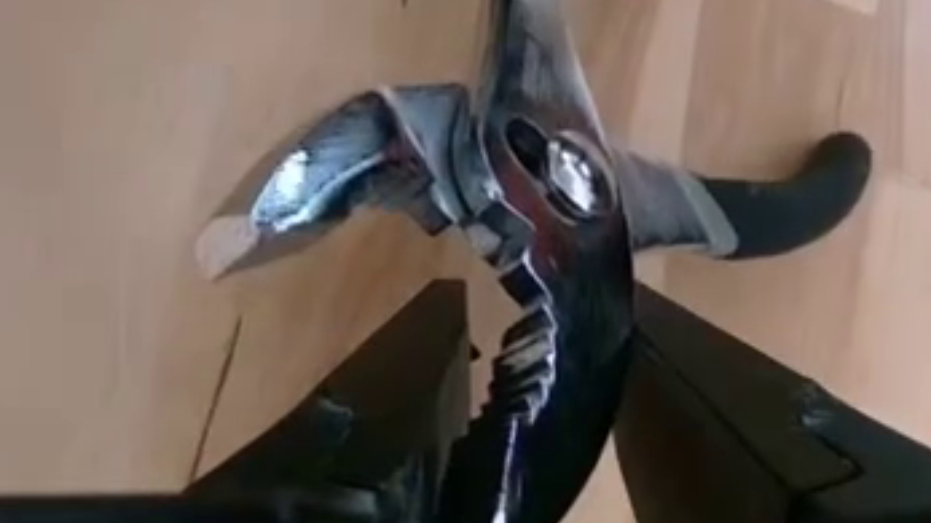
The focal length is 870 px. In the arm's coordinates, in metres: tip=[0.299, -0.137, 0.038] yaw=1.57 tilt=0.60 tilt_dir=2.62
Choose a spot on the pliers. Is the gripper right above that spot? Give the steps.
Pliers: pixel (535, 382)
Where the gripper would land: (436, 320)
Error right in the image ≈ -0.010 m, ignoring height (the point only appears right of the landing spot because of the viewpoint)
Error up in the image ≈ -0.006 m
Image right, in the arm's axes = (cos(yaw), sin(yaw)) = (cos(1.57), sin(1.57)) = (0.001, 1.000)
Image up, in the arm's axes = (-sin(yaw), cos(yaw)) = (-1.000, 0.001)
Move = error right · image right + error up · image up = -0.010 · (0.001, 1.000) + (-0.006) · (-1.000, 0.001) = (0.006, -0.010) m
Goal = tip + move = (0.299, -0.137) + (0.006, -0.010) = (0.305, -0.147) m
Distance to move = √(0.006² + (-0.010)²) = 0.012 m
Lined up (within 0.02 m)? 0.012 < 0.02, so yes
